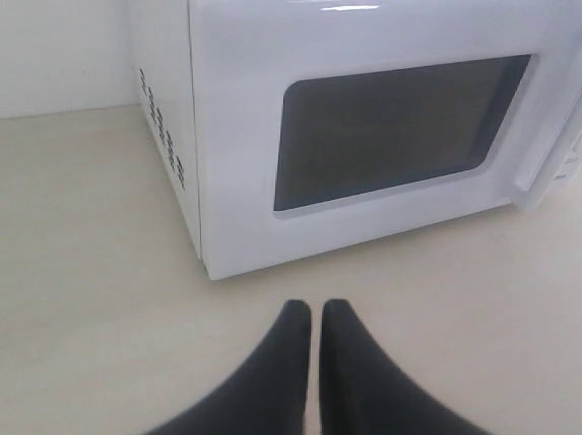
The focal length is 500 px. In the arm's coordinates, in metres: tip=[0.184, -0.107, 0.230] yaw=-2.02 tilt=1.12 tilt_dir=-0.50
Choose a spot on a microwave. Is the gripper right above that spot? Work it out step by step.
Microwave: at (321, 126)
Spot straight below the gripper: below the picture
Offset right in the picture ≈ 0.009 m
Offset up in the picture ≈ 0.235 m
Picture right, in the arm's axes = (cos(yaw), sin(yaw)) = (cos(-2.02), sin(-2.02)) = (-0.434, -0.901)
Picture up, in the arm's axes = (-sin(yaw), cos(yaw)) = (0.901, -0.434)
Move = offset right * picture right + offset up * picture up = 0.009 * (-0.434, -0.901) + 0.235 * (0.901, -0.434) = (0.208, -0.110) m
Goal = tip + move = (0.184, -0.107) + (0.208, -0.110) = (0.392, -0.217) m
Length of the move = sqrt(0.208^2 + (-0.110)^2) = 0.235 m
Lined up (within 0.02 m)? 0.235 >= 0.02, so no
